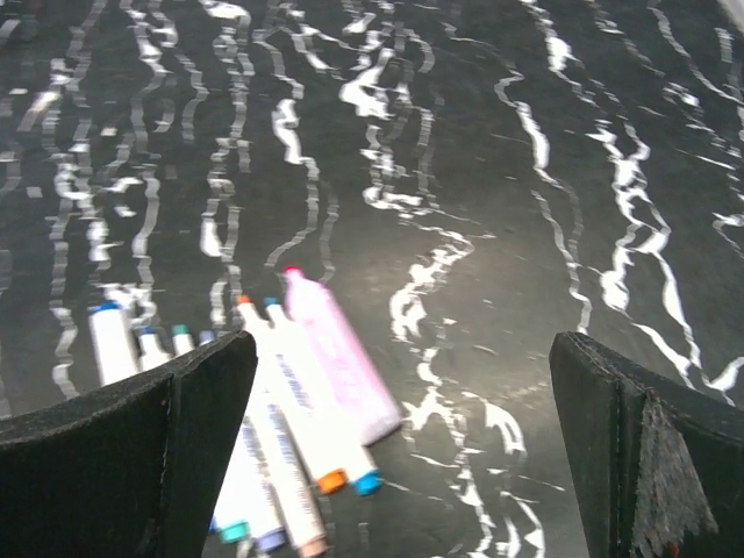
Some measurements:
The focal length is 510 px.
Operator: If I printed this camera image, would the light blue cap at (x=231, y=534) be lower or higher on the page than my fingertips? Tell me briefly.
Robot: In the camera image, the light blue cap at (x=231, y=534) appears lower than the fingertips.
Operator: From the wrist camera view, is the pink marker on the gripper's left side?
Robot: yes
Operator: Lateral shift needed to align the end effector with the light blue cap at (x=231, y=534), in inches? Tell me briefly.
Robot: Just about 3.2 in to the left.
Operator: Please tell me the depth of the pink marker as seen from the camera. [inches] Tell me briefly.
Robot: Around 9.3 in.
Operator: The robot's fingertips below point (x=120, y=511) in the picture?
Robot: No.
